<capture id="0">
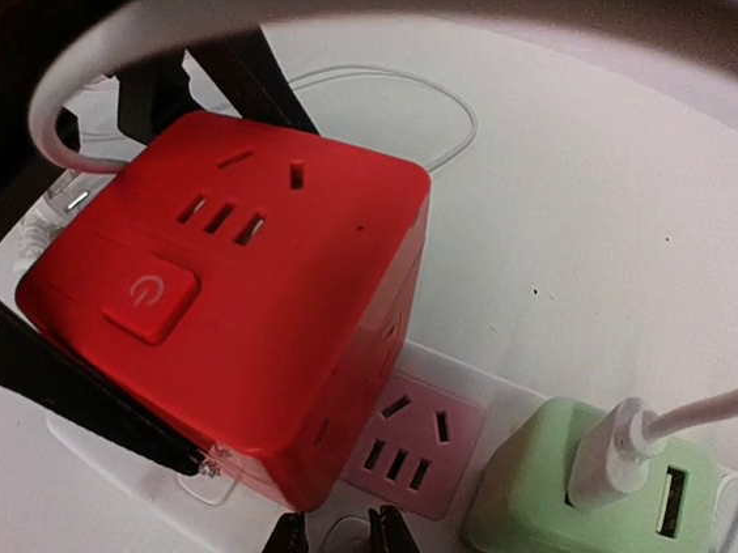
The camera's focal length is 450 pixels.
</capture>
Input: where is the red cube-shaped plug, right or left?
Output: left
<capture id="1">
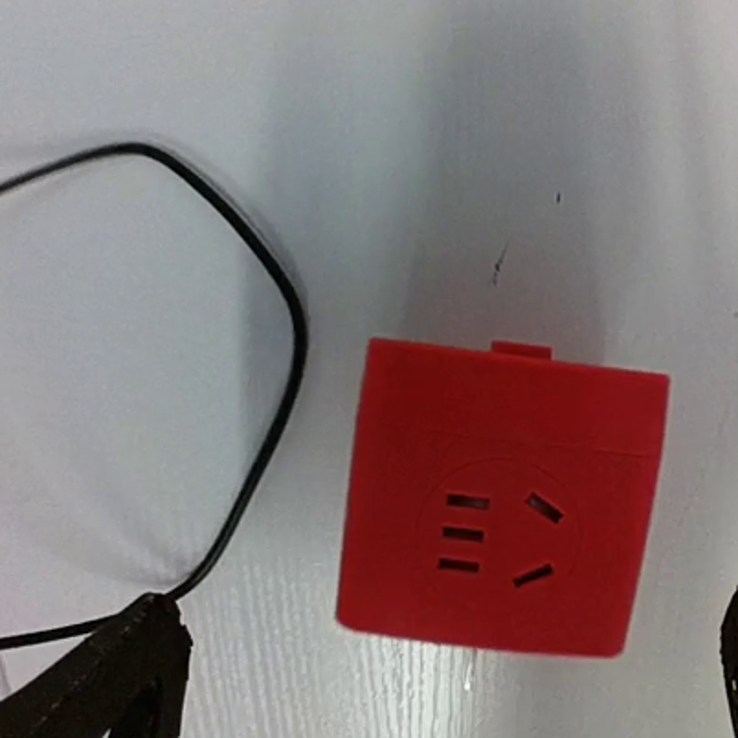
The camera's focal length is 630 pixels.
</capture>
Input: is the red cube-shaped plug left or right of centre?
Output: right
